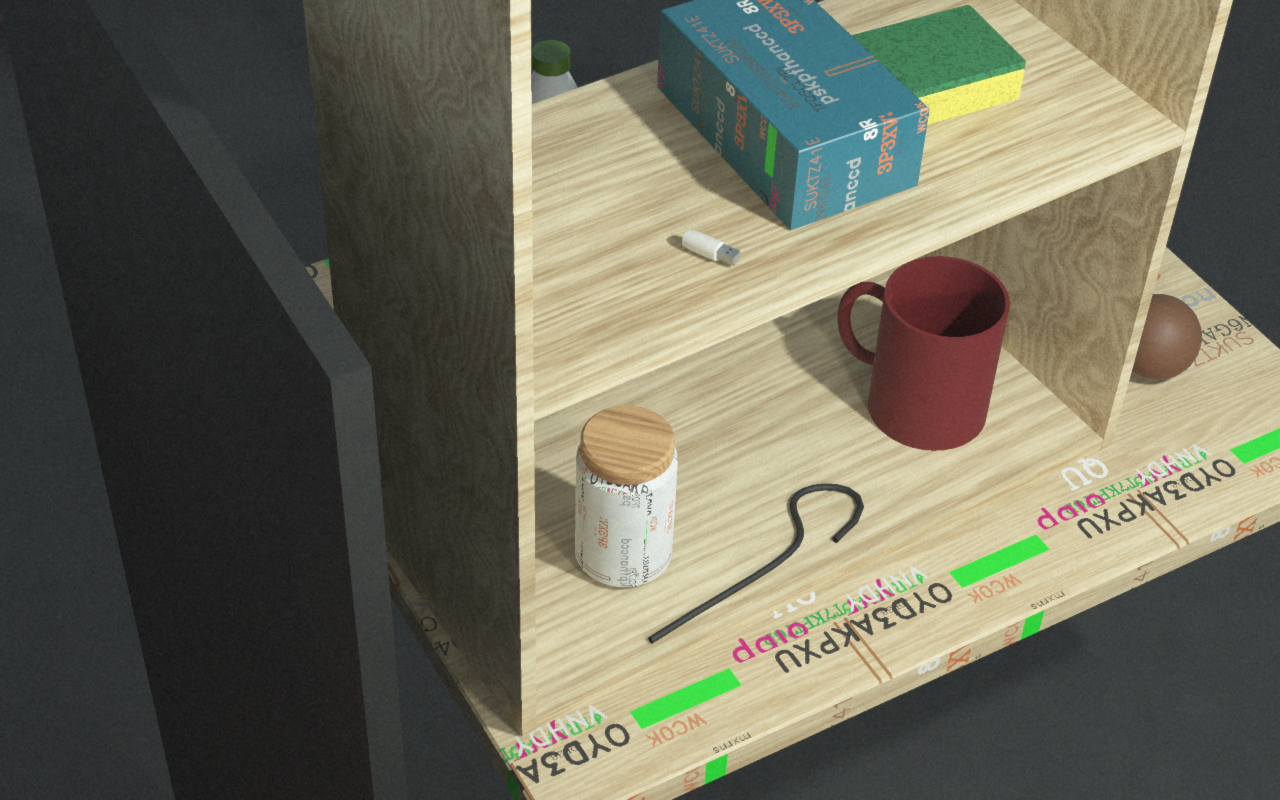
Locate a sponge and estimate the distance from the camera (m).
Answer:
[949,61], 1.355 m

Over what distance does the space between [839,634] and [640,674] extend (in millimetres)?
144

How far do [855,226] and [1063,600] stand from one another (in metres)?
0.352

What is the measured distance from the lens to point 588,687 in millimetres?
1386

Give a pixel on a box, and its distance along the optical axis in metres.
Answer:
(792, 104), 1.267 metres

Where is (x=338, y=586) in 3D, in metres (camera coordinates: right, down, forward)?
(-0.155, 0.096, 1.077)

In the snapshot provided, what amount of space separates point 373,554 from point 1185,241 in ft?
6.649

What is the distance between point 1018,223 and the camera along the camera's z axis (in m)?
1.555

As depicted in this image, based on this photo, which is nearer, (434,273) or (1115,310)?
(434,273)

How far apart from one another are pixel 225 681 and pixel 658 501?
0.370 metres

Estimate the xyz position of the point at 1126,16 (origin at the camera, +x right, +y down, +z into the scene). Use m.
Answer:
(0.319, -0.251, 1.369)

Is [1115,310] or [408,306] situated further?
[1115,310]

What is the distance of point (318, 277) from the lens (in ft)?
5.531

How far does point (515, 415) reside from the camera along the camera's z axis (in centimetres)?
116.1

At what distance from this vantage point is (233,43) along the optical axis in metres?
3.103

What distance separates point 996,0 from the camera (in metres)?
1.462

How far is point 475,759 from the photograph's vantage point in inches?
86.89

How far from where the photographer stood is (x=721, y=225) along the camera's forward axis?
128.0cm

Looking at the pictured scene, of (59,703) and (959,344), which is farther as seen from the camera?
(59,703)
